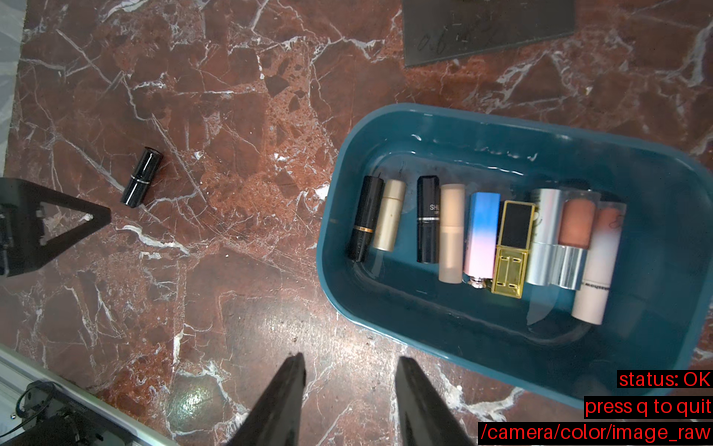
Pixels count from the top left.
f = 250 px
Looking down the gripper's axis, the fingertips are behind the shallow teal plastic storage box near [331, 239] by 12.7 centimetres.
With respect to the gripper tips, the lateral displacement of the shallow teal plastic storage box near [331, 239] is 1.6 centimetres left.
